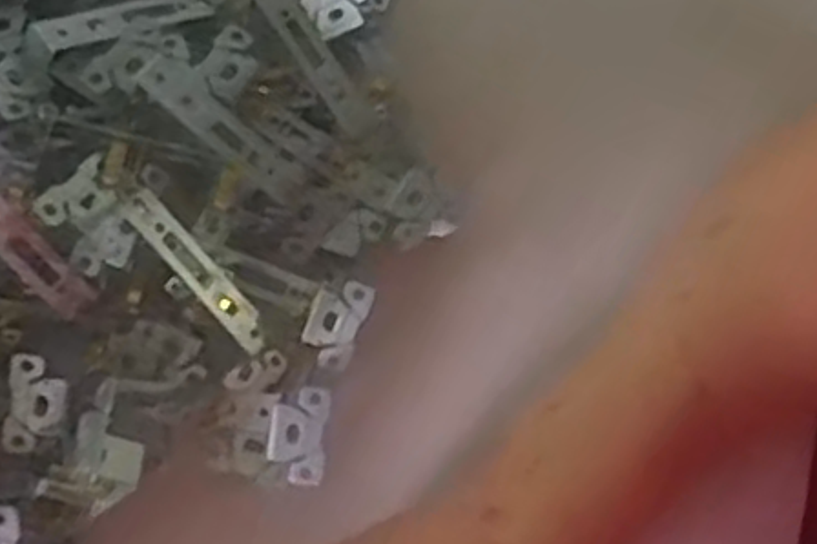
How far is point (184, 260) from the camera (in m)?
0.366
